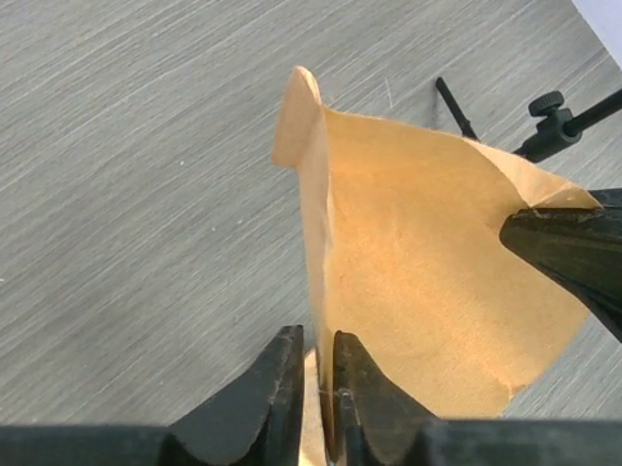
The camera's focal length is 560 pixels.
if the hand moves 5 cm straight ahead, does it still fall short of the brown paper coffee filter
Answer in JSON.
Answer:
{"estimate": false}
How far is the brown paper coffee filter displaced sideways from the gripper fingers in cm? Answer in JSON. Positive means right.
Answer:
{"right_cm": 4.7}
